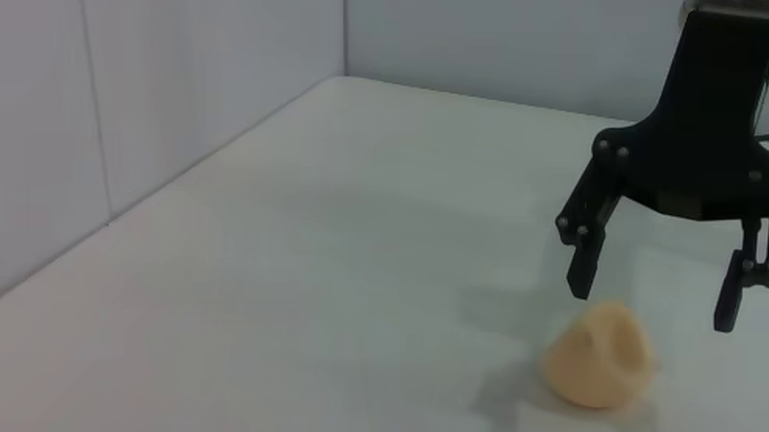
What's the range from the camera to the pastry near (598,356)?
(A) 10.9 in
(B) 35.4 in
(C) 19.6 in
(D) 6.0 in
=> (C)
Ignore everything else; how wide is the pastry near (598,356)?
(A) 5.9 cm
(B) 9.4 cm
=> (A)
